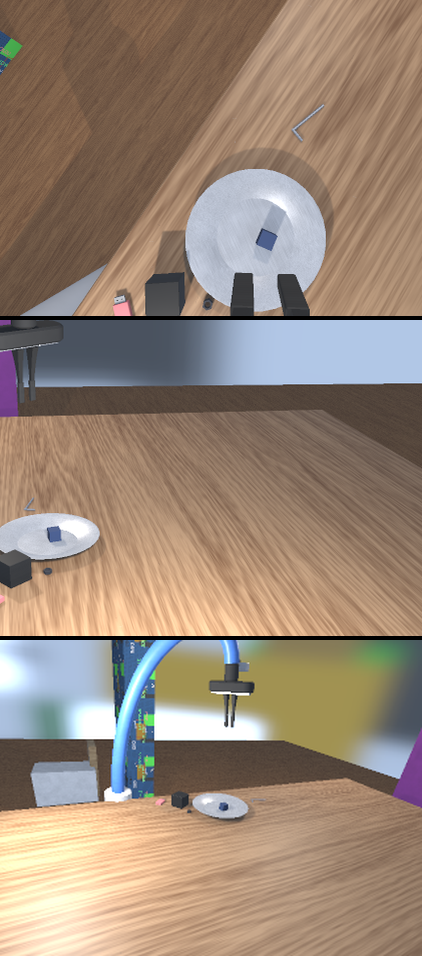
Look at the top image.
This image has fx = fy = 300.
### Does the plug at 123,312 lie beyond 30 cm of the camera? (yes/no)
yes

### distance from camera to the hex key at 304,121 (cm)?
42.7 cm

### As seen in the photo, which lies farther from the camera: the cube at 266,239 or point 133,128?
point 133,128

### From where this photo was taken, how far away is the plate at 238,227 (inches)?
16.5 in

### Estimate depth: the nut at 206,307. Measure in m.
0.411 m

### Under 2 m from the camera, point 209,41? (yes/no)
yes

